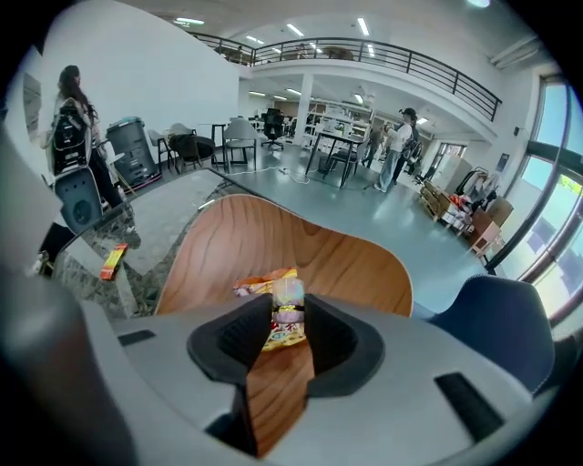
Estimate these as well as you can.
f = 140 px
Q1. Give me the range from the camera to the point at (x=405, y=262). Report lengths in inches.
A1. 45.0

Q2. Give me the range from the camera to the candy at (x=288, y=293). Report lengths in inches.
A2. 4.2

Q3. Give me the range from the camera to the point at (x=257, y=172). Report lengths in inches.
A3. 84.1

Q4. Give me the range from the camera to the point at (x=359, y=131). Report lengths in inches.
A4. 120.4

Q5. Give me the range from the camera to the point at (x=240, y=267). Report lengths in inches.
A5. 6.5

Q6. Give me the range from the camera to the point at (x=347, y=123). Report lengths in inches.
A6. 122.9

